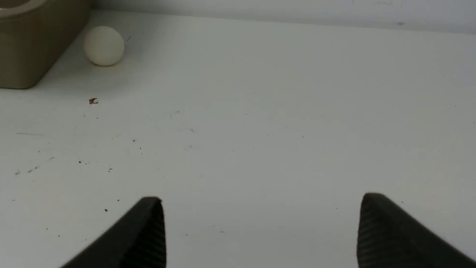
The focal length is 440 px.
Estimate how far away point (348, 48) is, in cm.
54.5
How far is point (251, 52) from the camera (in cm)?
52.0
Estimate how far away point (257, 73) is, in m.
0.48
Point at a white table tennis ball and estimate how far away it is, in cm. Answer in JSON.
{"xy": [104, 45], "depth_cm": 45.5}
